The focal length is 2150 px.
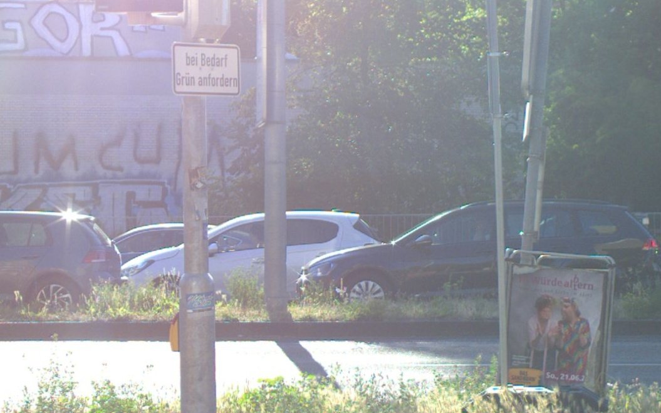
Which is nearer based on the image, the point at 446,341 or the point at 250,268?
the point at 446,341

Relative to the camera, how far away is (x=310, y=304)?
79.5 feet

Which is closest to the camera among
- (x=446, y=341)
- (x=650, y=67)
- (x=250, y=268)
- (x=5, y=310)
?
(x=446, y=341)

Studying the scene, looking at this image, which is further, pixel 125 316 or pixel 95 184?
pixel 95 184

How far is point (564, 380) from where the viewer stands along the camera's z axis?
45.5 ft

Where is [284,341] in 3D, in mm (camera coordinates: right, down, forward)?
(-480, 1394, 22242)

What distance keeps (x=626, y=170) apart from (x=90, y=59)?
12718 mm

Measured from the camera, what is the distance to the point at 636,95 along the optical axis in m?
52.2

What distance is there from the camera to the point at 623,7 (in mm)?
54946

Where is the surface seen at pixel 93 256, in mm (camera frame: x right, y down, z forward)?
(-2895, 599, 26151)

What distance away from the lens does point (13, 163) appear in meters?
49.9

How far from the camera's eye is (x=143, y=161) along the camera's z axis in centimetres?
5066

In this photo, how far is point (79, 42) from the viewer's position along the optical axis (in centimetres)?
5191

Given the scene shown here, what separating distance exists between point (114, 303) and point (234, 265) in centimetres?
597

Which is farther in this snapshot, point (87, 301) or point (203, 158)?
point (203, 158)

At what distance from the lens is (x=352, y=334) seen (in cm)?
2275

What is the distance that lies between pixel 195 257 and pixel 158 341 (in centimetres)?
758

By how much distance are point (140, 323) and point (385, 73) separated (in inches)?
757

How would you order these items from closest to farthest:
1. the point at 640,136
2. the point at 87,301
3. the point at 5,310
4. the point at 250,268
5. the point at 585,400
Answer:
the point at 585,400, the point at 5,310, the point at 87,301, the point at 250,268, the point at 640,136

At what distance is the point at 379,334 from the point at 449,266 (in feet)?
11.0

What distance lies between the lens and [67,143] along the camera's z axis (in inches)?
1976

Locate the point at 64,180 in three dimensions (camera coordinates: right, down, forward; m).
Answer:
(-6.24, -0.61, 50.20)

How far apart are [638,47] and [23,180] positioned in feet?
50.6
